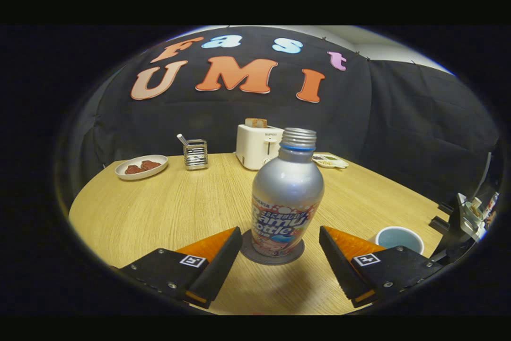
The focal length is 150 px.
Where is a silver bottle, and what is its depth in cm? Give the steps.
Location: (286, 199)
Edge pixels: (252, 191), (323, 193)
Span in the image = √((323 − 252)² + (193 − 191)²) = 71 px
Actual span ≈ 6.0 cm
Depth = focal length × actual span / span in the image = 150 × 6.0 / 71 = 12.7 cm
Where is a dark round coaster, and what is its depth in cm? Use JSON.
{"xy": [272, 255], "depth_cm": 16.9}
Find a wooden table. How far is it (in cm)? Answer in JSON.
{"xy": [158, 208], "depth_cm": 22.7}
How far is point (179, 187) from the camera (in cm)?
30.3
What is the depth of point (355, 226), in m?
0.248
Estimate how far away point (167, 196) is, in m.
0.266
